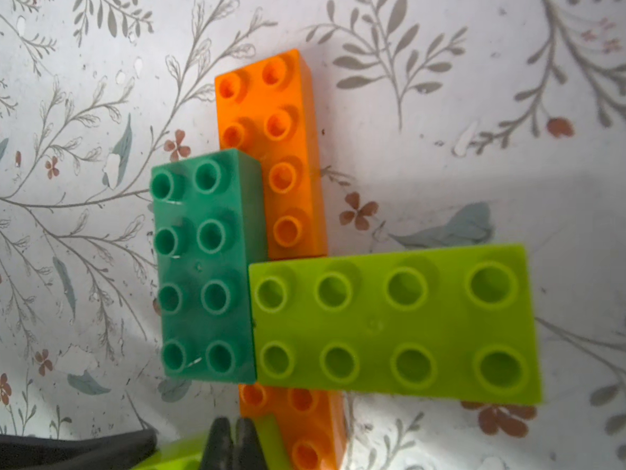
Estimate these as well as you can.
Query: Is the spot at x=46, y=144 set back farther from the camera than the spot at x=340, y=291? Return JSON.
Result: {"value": true}
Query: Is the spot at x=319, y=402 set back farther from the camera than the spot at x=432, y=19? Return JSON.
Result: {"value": false}
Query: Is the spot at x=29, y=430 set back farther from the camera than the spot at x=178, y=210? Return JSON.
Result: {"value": true}
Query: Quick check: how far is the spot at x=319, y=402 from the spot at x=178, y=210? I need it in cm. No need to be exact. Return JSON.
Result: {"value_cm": 7}
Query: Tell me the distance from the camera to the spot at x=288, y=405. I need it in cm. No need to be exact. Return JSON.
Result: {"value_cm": 11}
